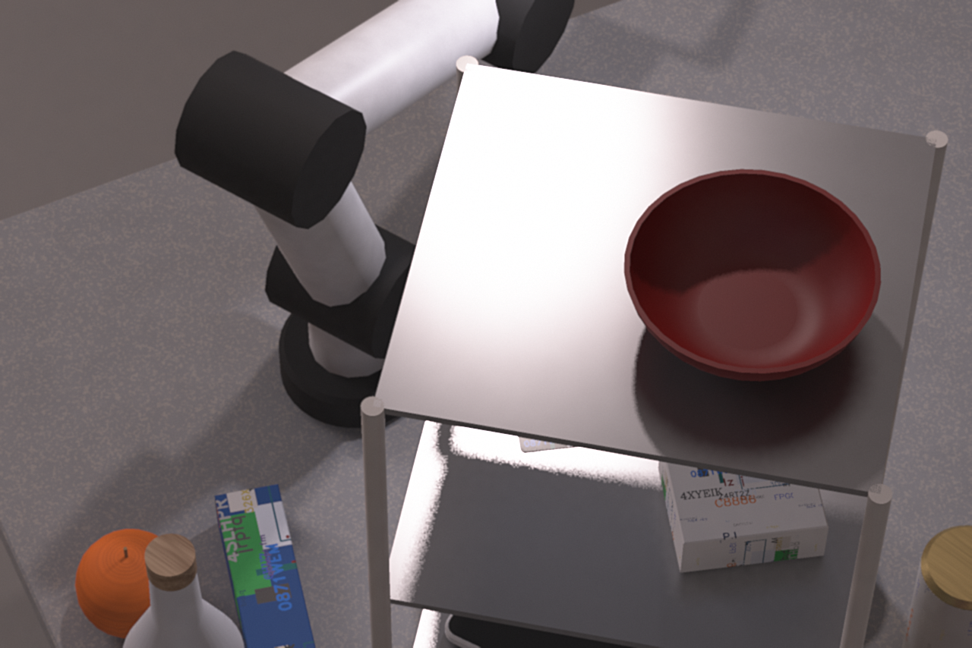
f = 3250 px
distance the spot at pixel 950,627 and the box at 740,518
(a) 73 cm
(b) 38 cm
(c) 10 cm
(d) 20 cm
(b) 38 cm
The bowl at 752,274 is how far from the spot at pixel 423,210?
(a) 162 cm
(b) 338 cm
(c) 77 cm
(c) 77 cm
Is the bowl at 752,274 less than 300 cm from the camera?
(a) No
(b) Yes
(b) Yes
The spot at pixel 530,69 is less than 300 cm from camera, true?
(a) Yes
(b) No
(a) Yes
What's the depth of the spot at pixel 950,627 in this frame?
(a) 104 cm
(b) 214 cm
(b) 214 cm
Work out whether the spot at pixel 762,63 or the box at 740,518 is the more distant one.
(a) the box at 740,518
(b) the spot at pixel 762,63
(b) the spot at pixel 762,63
